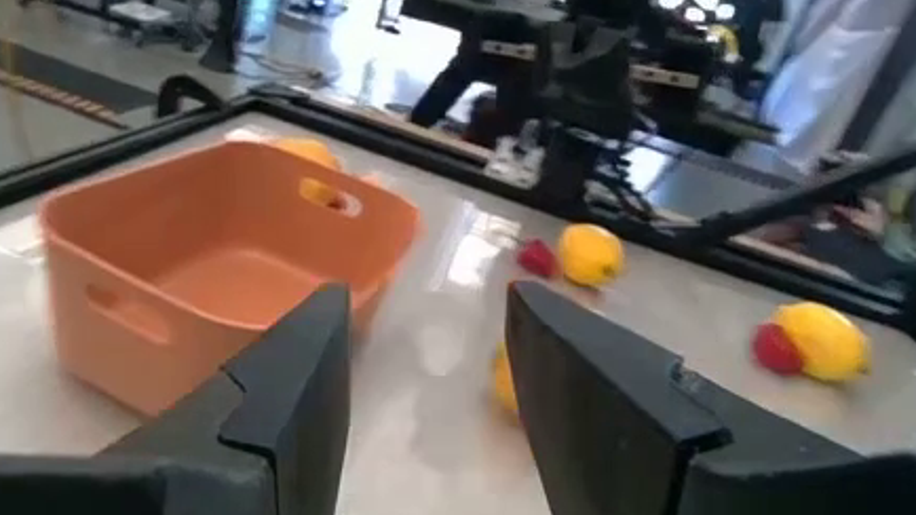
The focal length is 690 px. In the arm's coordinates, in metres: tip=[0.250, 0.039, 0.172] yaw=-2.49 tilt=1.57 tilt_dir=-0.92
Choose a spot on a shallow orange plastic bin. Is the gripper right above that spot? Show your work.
Shallow orange plastic bin: at (195, 248)
Where the gripper would land: below the picture
Gap right in the picture ≈ -0.089 m
Gap up in the picture ≈ 0.317 m
Picture right, in the arm's axes = (cos(yaw), sin(yaw)) = (cos(-2.49), sin(-2.49)) = (-0.795, -0.606)
Picture up, in the arm's axes = (-sin(yaw), cos(yaw)) = (0.606, -0.795)
Move = gap right × picture right + gap up × picture up = -0.089 × (-0.795, -0.606) + 0.317 × (0.606, -0.795) = (0.263, -0.198) m
Goal = tip + move = (0.250, 0.039) + (0.263, -0.198) = (0.513, -0.159) m
Distance to move = √(0.263² + (-0.198)²) = 0.329 m
Lined up (within 0.02 m)? 0.329 ≥ 0.02, so no
